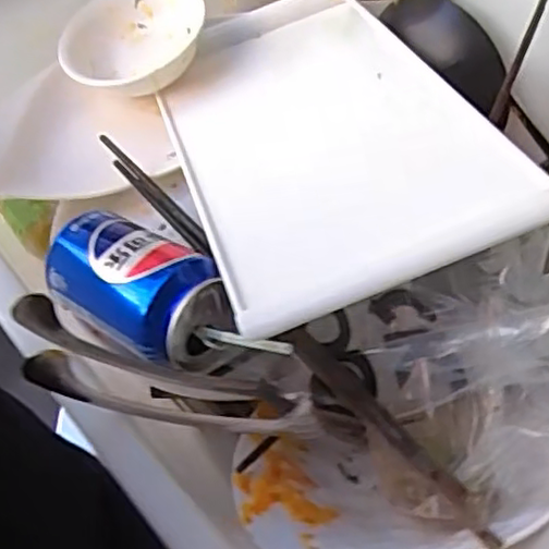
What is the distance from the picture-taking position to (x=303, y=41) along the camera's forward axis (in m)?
0.543

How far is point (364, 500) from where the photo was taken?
468mm

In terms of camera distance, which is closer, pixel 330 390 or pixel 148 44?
pixel 330 390

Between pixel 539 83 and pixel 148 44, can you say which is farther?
pixel 148 44

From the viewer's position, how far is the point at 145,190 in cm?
47.3

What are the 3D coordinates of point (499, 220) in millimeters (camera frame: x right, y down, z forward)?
(108, -26, 354)

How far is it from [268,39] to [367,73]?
0.103 m

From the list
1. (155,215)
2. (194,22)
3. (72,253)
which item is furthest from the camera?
(194,22)

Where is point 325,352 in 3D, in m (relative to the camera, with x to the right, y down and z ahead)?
(0.028, 0.043, 0.412)

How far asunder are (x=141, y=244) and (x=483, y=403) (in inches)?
8.01

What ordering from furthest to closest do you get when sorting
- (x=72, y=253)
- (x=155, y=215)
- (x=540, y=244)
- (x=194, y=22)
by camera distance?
(x=194, y=22)
(x=155, y=215)
(x=72, y=253)
(x=540, y=244)

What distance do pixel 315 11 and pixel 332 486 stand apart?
14.22 inches

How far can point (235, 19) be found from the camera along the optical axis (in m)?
0.584

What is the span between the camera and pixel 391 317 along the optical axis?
0.390 meters

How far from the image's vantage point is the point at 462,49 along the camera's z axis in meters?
0.528

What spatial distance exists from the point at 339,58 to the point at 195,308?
0.749ft

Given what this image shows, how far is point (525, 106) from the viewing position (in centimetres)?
52.7

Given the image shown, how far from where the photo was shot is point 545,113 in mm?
523

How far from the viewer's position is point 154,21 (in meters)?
0.567

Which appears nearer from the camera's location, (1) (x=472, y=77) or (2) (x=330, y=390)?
(2) (x=330, y=390)

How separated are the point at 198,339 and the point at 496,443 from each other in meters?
0.163

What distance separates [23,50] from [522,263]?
379 millimetres

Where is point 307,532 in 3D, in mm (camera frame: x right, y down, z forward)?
(18, 144, 421)
